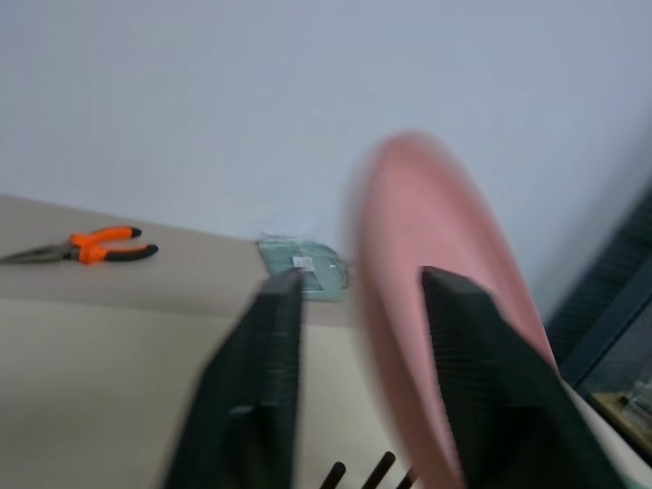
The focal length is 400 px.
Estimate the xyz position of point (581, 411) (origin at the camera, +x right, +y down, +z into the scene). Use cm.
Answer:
(4.3, 2.8, 6.7)

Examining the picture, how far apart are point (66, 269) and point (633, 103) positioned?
1.038 meters

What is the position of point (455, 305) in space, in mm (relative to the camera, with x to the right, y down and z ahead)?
(26, 12, 80)

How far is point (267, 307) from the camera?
0.079m

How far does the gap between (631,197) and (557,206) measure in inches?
8.98

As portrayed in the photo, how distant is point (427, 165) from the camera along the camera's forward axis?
24.7 cm

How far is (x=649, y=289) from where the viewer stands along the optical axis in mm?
902

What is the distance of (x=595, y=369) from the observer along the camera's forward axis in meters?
0.965

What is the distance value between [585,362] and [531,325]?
89.3cm

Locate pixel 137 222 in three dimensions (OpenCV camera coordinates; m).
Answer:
(-0.258, -0.032, 0.543)

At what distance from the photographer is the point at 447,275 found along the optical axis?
95 mm

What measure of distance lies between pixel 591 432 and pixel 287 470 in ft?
0.170

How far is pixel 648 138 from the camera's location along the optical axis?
86.8cm

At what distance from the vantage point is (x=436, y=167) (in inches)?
9.94

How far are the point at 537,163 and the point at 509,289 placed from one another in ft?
2.091

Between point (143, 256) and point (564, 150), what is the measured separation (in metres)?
0.809

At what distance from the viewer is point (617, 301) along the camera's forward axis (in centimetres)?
94.4

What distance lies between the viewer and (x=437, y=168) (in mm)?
253
